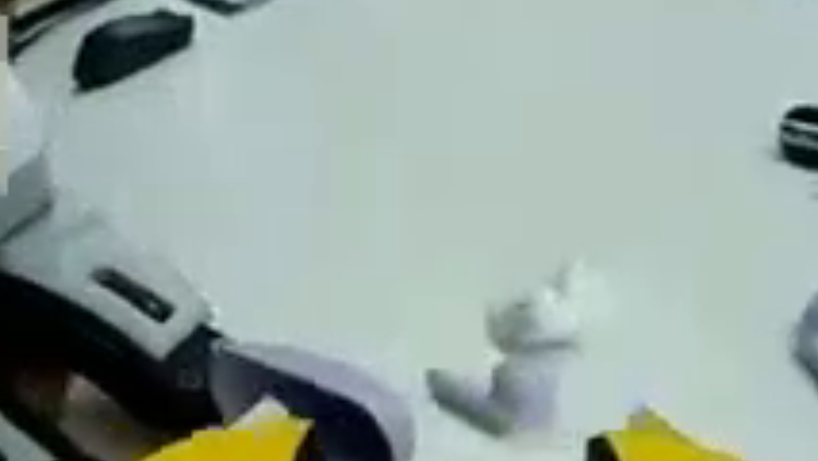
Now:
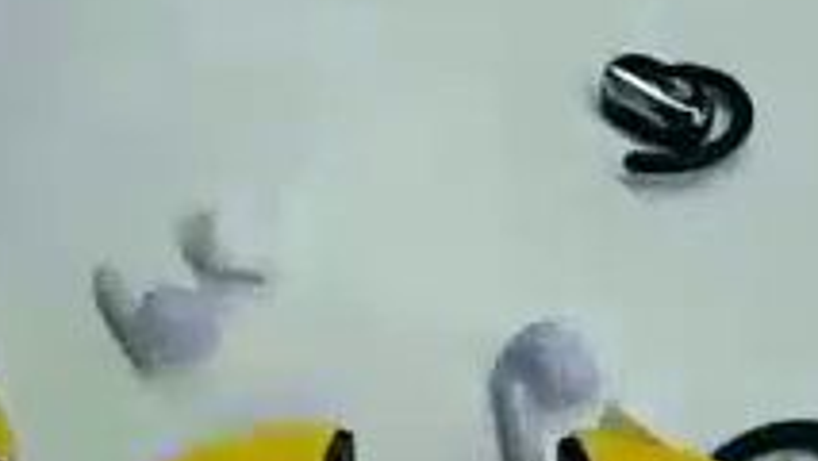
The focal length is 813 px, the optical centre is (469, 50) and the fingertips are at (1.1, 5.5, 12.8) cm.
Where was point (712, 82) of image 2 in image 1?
out of view
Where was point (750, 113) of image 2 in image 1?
out of view
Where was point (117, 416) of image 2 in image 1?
out of view
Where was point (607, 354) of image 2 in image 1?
out of view
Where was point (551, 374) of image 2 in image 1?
out of view
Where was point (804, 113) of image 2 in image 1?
out of view
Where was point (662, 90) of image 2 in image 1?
out of view
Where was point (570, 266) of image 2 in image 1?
[813, 261]
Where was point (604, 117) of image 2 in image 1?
[787, 160]
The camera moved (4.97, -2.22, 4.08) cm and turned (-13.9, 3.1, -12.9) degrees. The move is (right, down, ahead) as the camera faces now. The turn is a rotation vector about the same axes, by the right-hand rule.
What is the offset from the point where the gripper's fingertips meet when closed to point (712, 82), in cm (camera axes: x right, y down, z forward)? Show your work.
Match in image 1: out of view, so can't triangulate
Estimated depth ≈ 21.3 cm
Right of the camera ≈ 6.6 cm
Down from the camera ≈ 0.9 cm
Offset = (right, down, depth) - fingertips = (6.6, 0.9, 21.3) - (1.1, 5.5, 12.8) = (5.5, -4.6, 8.5) cm
Is that point where the fingertips would close? no
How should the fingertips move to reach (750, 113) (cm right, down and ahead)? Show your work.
Match in image 1: out of view, so can't triangulate
Estimated depth ≈ 20.1 cm
Right of the camera ≈ 7.3 cm
Down from the camera ≈ 1.6 cm
Offset = (right, down, depth) - fingertips = (7.3, 1.6, 20.1) - (1.1, 5.5, 12.8) = (6.2, -3.9, 7.3) cm
Is that point where the fingertips would close? no
